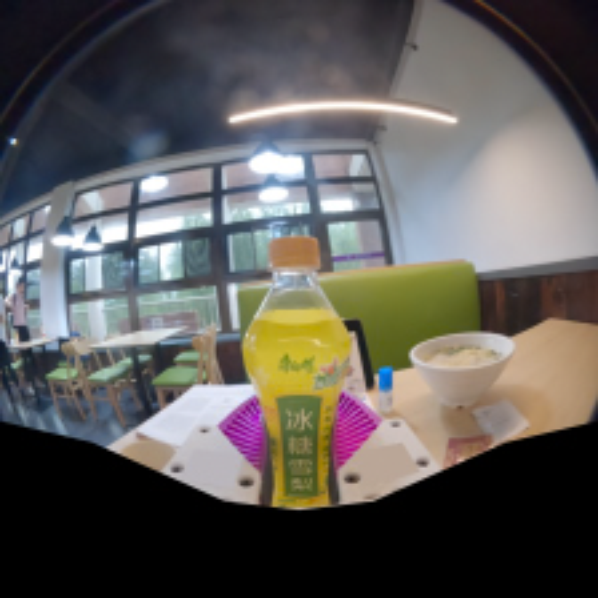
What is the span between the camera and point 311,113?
7.110 ft

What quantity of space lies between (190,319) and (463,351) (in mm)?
3011

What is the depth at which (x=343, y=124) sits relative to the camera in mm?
2363

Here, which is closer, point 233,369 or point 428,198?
point 428,198

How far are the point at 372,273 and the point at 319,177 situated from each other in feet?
7.624

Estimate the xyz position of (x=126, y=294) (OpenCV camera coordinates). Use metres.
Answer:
(-2.412, -0.038, 2.571)

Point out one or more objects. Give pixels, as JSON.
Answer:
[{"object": "table", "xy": [548, 375]}]

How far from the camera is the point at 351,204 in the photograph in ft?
9.500

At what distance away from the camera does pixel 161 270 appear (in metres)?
2.724

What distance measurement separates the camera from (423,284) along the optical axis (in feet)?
3.520

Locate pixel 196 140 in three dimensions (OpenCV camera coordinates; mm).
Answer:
(-1358, -2051, 2278)

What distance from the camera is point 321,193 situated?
9.418 ft

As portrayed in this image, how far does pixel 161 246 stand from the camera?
2.718 metres

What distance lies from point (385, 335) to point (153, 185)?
352.4cm

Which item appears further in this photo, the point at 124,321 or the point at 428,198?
the point at 124,321

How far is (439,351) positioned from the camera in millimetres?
386

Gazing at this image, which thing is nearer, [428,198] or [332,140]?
[428,198]

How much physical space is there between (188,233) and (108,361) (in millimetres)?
2013
